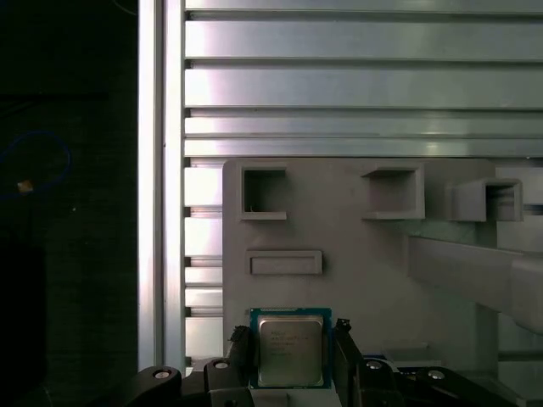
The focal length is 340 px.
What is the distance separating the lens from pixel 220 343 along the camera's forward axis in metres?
0.268

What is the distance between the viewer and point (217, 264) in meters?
0.271

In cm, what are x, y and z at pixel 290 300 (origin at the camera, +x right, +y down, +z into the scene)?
(1.6, 7.2, 26.3)

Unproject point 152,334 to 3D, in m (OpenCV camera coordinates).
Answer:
(-0.095, 0.102, 0.268)

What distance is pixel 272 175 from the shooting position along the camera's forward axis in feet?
0.849

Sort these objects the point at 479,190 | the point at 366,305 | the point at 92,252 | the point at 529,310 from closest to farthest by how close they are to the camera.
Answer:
the point at 529,310 < the point at 479,190 < the point at 366,305 < the point at 92,252

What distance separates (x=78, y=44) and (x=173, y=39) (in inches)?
44.13

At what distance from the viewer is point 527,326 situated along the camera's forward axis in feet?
0.431

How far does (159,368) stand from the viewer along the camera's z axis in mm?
103

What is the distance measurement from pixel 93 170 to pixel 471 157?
3.767ft

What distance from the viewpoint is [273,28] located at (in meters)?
0.272

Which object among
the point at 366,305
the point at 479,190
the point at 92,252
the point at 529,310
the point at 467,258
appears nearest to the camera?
the point at 529,310

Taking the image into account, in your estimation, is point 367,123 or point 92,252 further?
point 92,252

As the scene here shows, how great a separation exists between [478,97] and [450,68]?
0.108 ft

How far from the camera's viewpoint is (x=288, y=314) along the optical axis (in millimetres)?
148

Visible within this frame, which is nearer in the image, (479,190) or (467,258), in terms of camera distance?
(467,258)

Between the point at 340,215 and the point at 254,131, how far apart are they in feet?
0.318

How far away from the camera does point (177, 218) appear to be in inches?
10.63

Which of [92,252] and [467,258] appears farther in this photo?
[92,252]

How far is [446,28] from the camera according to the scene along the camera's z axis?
273 mm

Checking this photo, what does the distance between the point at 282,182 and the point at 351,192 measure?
0.055 m

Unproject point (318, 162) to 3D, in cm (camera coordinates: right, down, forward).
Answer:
(3.8, -3.6, 26.5)

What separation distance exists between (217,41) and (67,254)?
1.102 metres
